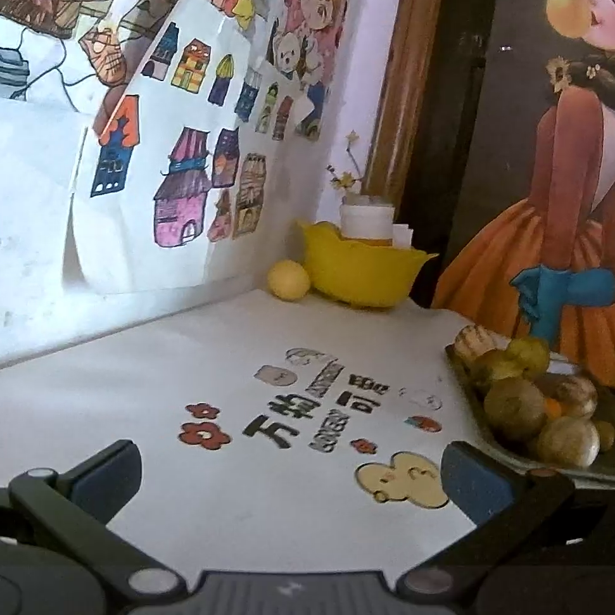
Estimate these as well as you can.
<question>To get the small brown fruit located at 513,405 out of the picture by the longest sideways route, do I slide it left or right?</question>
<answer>left</answer>
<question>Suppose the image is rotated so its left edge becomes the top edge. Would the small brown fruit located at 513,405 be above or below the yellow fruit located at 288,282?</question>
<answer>below</answer>
